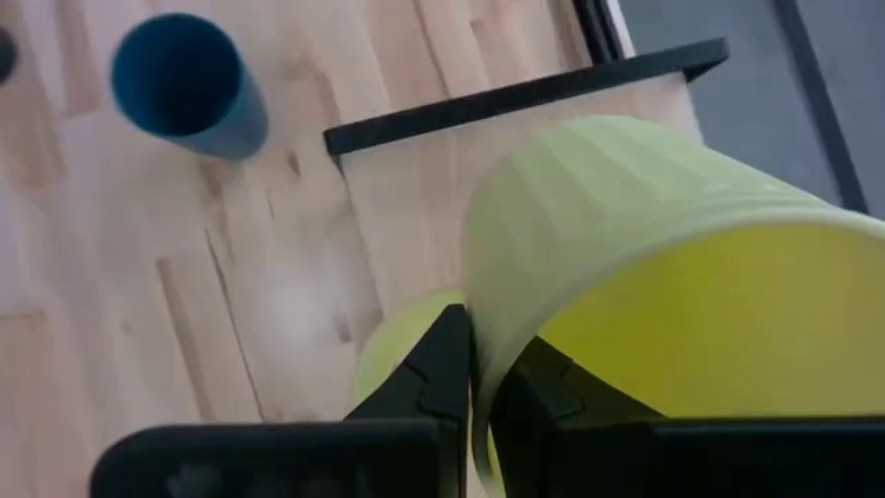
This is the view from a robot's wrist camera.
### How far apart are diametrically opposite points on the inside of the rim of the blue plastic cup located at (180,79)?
73mm

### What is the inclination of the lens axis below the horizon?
83°

